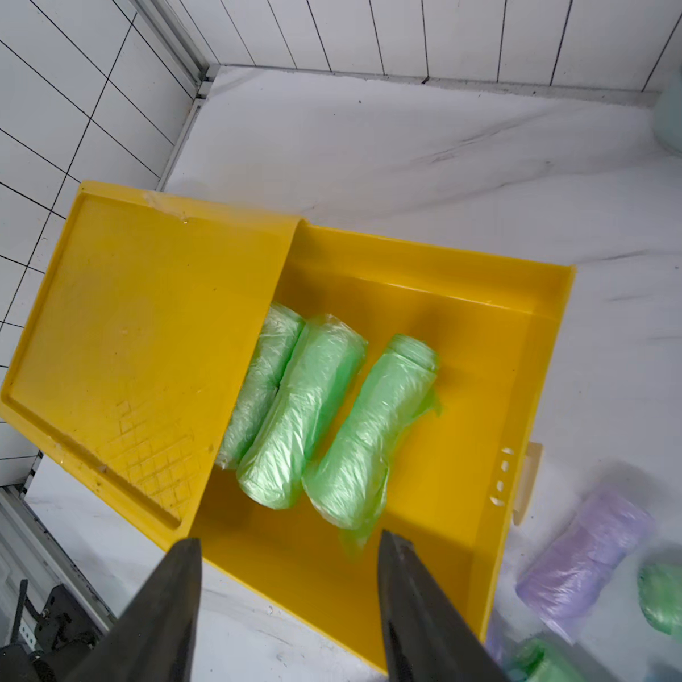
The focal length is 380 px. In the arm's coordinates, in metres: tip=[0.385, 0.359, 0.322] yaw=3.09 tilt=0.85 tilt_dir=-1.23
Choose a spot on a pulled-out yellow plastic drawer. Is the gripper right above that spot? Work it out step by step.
Pulled-out yellow plastic drawer: at (544, 354)
Spot straight below the gripper: (395, 506)
Offset right in the image ≈ 0.082 m
Offset up in the image ≈ 0.067 m
Image right, in the arm's axes = (cos(yaw), sin(yaw)) = (cos(3.09), sin(3.09)) = (-0.999, 0.052)
Image up, in the arm's axes = (-sin(yaw), cos(yaw)) = (-0.052, -0.999)
Move = offset right × image right + offset up × image up = 0.082 × (-0.999, 0.052) + 0.067 × (-0.052, -0.999) = (-0.085, -0.063) m
Goal = tip + move = (0.385, 0.359) + (-0.085, -0.063) = (0.300, 0.296) m
Length of the move = √((-0.085)² + (-0.063)²) = 0.106 m
Lined up (within 0.02 m)? 0.106 ≥ 0.02, so no
